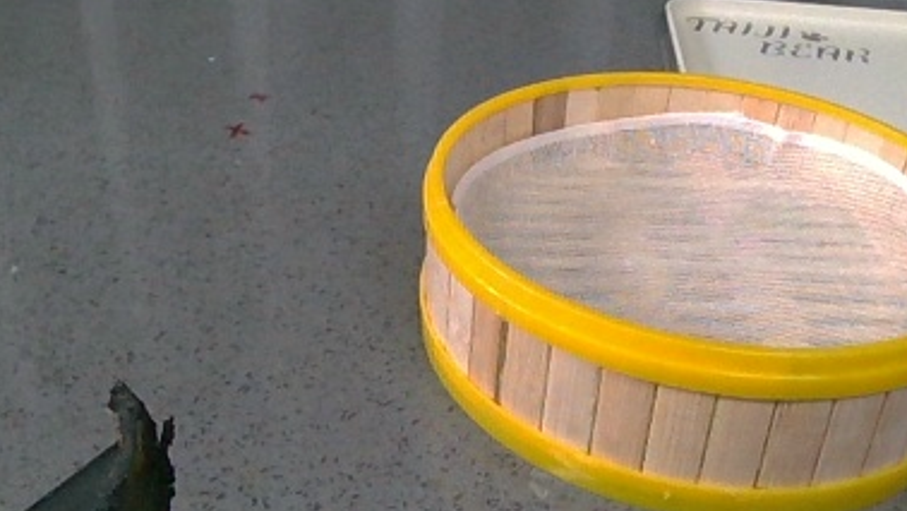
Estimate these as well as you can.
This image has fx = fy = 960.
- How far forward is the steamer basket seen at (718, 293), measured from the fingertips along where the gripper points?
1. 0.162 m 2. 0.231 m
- 2.
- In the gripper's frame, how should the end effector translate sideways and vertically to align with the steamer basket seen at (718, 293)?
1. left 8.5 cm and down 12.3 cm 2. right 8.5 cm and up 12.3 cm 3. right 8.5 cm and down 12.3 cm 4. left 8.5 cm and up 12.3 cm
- 3.
